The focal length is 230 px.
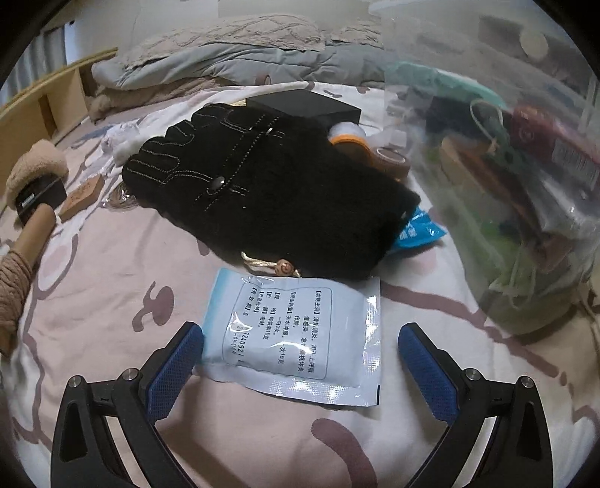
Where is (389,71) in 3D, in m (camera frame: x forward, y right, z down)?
(0.222, 0.118, -0.253)

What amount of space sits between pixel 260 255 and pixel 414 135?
0.705 ft

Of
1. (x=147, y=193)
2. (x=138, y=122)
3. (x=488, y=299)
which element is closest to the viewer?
(x=488, y=299)

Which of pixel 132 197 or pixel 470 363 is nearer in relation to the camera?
pixel 470 363

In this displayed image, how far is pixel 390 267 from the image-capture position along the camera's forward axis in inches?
5.59

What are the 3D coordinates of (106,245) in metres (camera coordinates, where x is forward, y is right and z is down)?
(0.150, -0.173, -0.012)

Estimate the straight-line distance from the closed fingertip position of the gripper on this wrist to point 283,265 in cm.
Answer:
3.5

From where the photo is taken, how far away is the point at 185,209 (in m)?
0.152

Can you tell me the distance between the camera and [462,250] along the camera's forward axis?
0.154 meters

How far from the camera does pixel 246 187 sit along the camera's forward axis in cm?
13.8

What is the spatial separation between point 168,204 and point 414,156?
0.813ft

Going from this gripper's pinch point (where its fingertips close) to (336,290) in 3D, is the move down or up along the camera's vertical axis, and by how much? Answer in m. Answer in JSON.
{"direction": "up", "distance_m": 0.020}

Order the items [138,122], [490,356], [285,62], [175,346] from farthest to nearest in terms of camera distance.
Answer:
[285,62], [138,122], [490,356], [175,346]

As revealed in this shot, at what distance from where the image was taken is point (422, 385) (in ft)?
0.253

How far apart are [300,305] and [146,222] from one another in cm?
15.5

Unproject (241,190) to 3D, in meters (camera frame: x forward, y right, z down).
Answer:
(0.138, -0.038, -0.043)

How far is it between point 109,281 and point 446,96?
0.313 meters

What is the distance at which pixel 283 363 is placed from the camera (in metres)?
0.097

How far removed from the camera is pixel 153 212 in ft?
0.569

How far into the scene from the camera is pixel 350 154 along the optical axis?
0.171 metres

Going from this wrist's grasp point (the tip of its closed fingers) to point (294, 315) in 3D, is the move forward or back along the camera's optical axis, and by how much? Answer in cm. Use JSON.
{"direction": "back", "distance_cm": 2.0}

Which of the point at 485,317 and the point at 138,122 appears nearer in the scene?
the point at 485,317

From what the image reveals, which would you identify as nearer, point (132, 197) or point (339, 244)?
point (339, 244)

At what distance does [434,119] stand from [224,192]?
0.655ft

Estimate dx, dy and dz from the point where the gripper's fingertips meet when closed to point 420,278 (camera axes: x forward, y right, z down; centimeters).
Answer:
(0.8, 7.6, -2.3)

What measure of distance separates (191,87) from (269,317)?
748mm

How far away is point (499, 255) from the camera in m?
0.117
